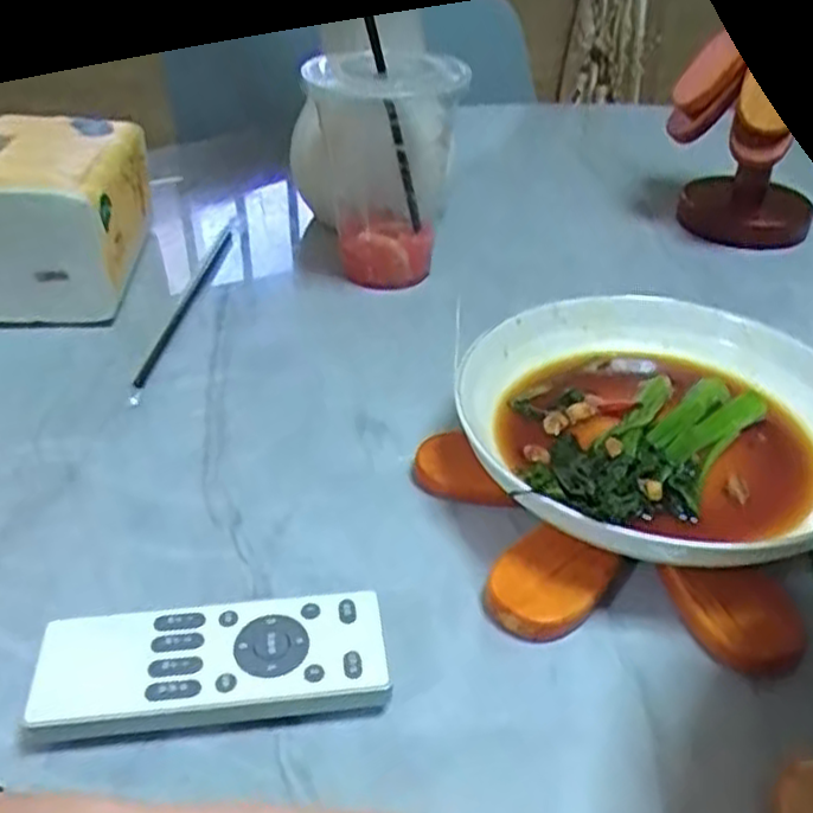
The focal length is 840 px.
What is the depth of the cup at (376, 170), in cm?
52.9
